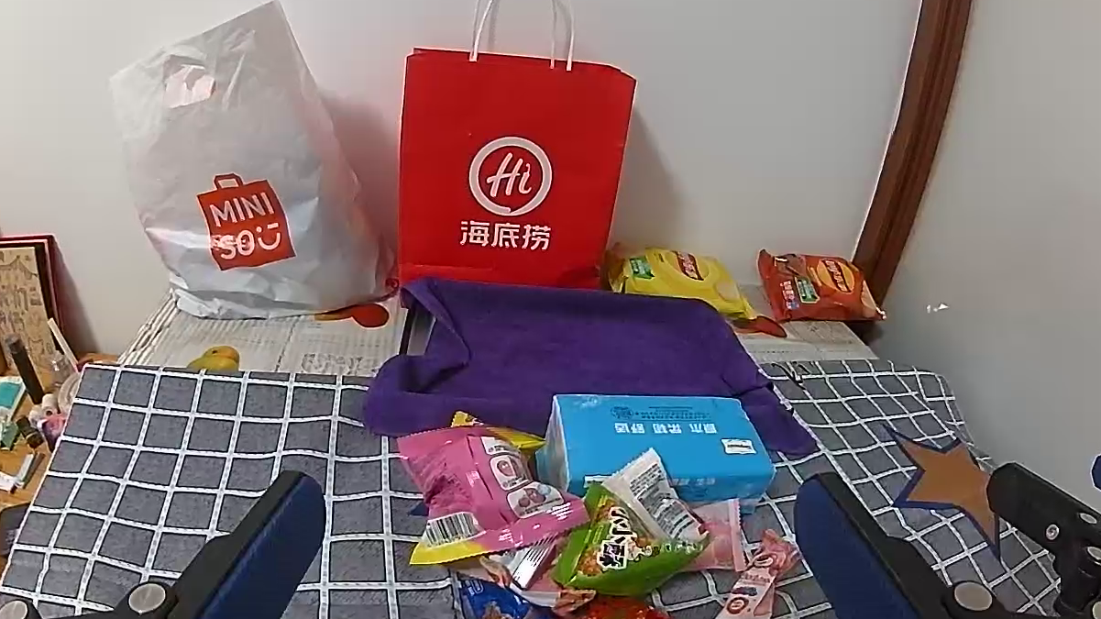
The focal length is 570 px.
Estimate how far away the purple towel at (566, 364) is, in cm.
52.4
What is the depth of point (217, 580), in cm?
6.6
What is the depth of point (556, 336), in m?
0.589
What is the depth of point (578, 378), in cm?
53.5
